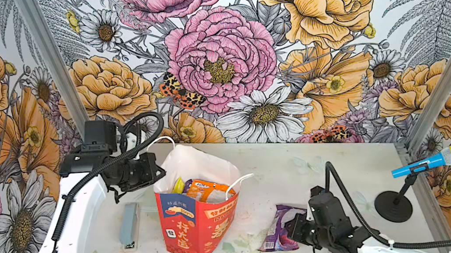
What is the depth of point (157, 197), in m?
0.775
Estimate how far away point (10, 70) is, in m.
0.821
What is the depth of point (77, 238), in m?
0.479
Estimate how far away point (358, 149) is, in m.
1.269
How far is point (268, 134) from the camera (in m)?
1.252
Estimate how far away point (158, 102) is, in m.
1.131
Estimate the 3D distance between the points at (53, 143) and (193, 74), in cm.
47.5
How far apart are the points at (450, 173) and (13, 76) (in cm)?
128.8
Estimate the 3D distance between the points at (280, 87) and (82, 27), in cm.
60.5
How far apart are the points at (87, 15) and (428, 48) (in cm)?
97.9
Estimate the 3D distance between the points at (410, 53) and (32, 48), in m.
1.085
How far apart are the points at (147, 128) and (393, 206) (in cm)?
88.3
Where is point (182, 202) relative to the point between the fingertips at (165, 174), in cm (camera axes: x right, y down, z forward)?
5.1, 6.7, -4.2
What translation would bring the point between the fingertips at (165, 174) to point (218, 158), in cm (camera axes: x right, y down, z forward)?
13.1, -4.0, 1.2
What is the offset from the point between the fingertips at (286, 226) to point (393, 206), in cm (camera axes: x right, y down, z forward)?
35.4, -4.3, 14.2
